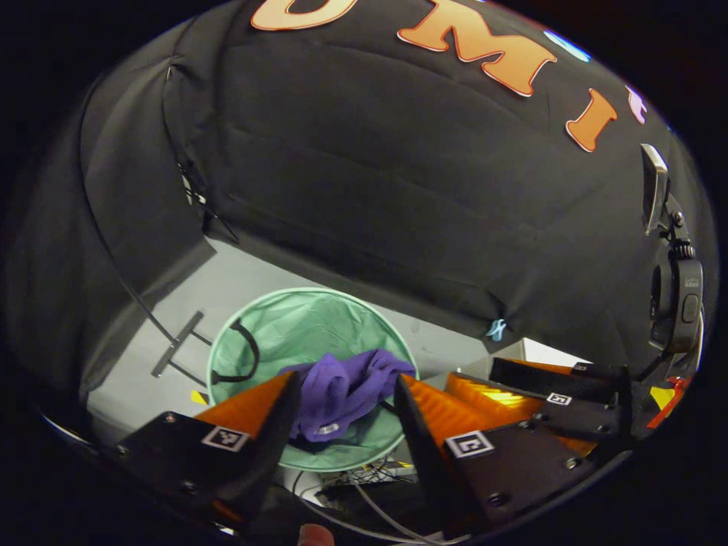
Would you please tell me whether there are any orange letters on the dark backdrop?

Yes, there are orange letters near the top of the backdrop.

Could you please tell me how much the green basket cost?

I'm sorry, but the photo doesn't show what it cost.

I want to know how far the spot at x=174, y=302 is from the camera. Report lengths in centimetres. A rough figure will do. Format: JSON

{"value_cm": 58}

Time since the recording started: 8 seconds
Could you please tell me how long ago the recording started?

8 seconds ago

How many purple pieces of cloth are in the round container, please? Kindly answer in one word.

One

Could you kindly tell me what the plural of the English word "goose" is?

It's "geese".

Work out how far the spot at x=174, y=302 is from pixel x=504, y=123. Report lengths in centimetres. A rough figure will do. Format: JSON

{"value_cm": 109}

